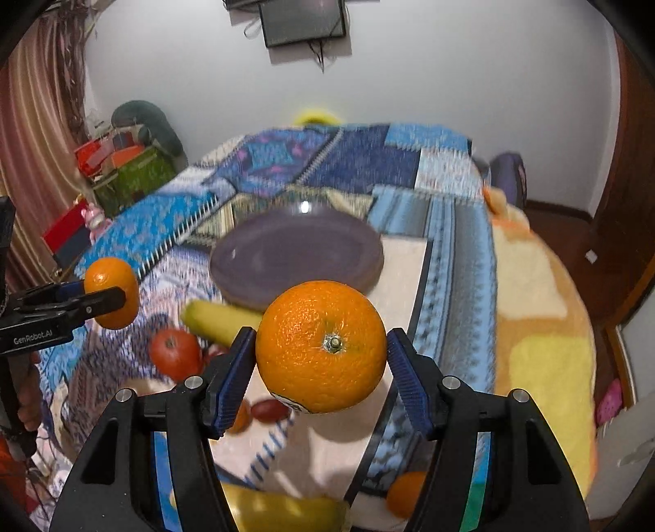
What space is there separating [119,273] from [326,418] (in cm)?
20.3

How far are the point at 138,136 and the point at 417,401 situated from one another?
176.4 cm

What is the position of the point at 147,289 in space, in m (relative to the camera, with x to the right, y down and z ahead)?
(-0.236, 0.026, 0.287)

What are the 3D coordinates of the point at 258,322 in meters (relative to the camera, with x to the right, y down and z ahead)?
(-0.049, 0.041, 0.197)

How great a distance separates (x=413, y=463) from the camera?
0.432ft

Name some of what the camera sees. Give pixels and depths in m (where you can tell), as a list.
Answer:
- banana (221, 323): 0.202 m
- sticker orange (113, 287): 0.153 m
- tomato (176, 354): 0.176 m
- plate (295, 258): 0.294 m
- small orange (405, 495)

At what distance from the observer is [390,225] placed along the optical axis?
0.328 metres

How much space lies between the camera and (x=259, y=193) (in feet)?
1.414

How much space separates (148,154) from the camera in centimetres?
118.9

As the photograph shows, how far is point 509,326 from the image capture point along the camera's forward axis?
0.192 m

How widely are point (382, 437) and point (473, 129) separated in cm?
147.3

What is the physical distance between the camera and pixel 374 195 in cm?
39.6

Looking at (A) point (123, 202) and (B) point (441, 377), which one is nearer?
(B) point (441, 377)

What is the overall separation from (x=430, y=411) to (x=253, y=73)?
1507 millimetres

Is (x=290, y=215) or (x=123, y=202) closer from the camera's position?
(x=290, y=215)

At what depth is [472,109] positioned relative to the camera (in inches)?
37.35

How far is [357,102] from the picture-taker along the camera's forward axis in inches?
42.62

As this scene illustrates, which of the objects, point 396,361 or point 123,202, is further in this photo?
point 123,202
